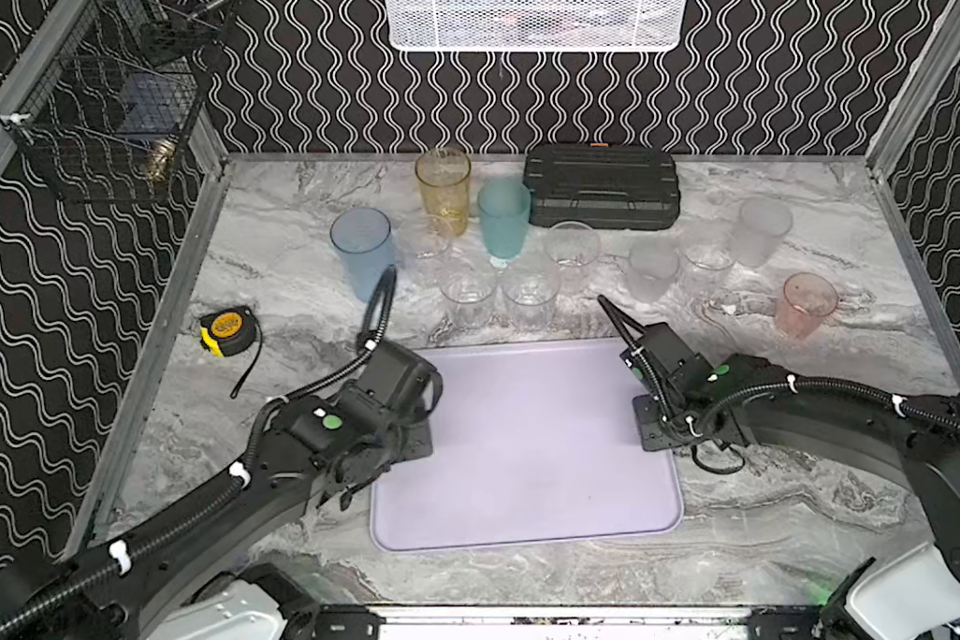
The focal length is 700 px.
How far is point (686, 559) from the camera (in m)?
0.819
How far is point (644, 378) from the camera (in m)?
0.746
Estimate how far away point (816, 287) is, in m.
0.997
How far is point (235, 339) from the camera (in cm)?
96.4
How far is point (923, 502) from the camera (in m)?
0.474
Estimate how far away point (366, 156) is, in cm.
126.1
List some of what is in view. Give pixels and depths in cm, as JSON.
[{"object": "black wire basket", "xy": [108, 96], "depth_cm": 95.2}, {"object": "yellow black tape measure", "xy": [225, 330], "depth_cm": 97.5}]
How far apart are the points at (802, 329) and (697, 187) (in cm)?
30.2
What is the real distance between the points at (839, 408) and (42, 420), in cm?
85.5
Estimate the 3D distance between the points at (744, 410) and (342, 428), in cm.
35.3
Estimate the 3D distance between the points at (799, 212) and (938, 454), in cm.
74.9
